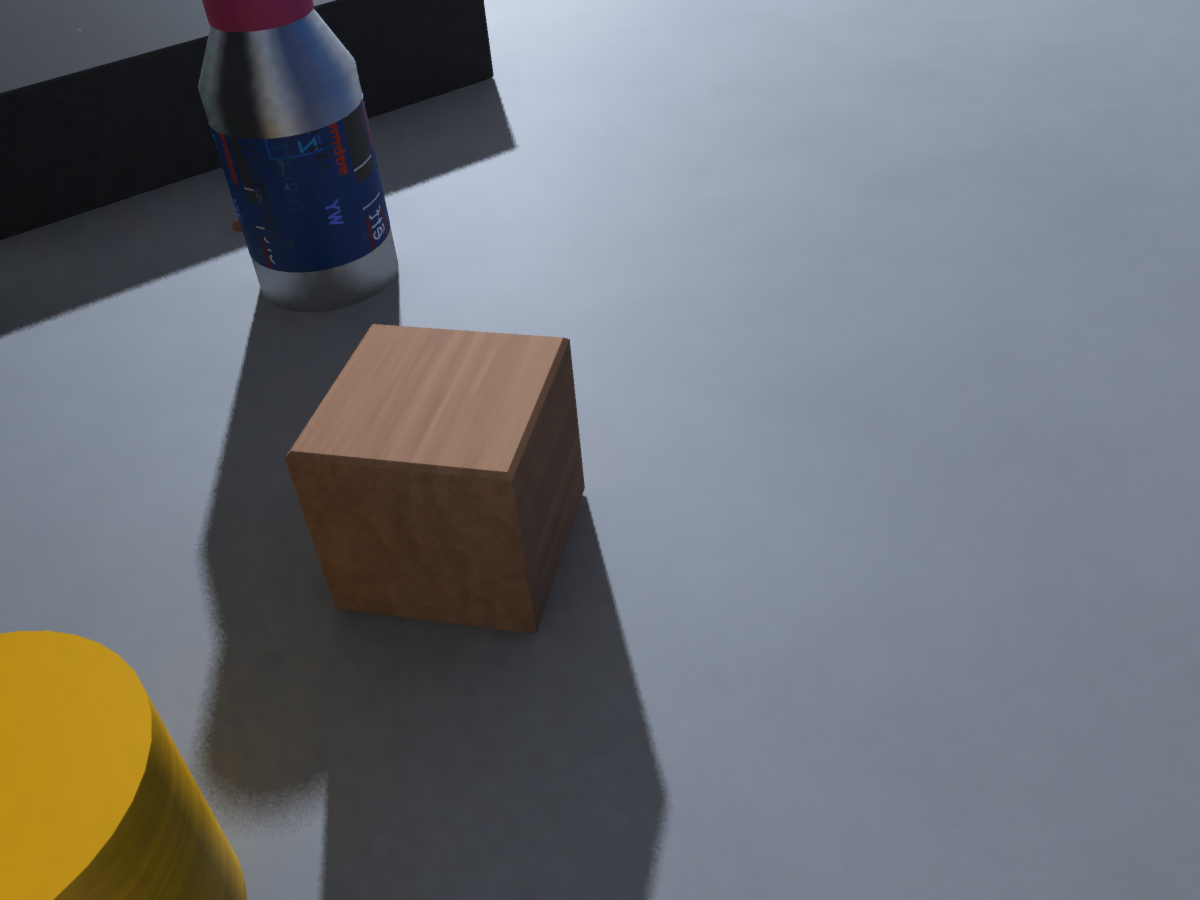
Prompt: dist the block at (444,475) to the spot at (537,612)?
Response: 44 mm.

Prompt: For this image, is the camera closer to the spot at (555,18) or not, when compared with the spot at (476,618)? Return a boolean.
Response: False

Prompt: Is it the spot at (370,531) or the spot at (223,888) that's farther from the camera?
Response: The spot at (370,531).

